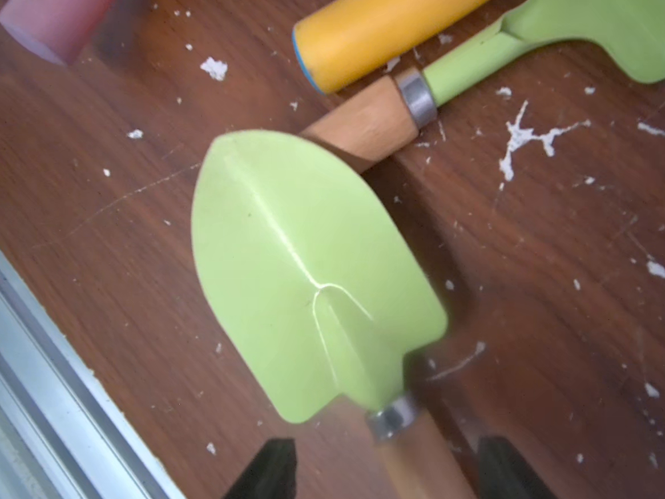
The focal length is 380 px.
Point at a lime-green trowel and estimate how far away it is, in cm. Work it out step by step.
Position in the image: (322, 298)
Endpoints: (274, 405), (440, 304)
Size in pixels = √((440 − 274)² + (405 − 304)²) = 194 px
Actual size ≈ 6.9 cm
Depth = focal length × actual size ÷ size in pixels = 380 × 6.9 ÷ 194 = 13.5 cm
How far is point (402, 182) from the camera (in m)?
0.154
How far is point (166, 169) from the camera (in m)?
0.183
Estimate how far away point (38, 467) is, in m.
0.196
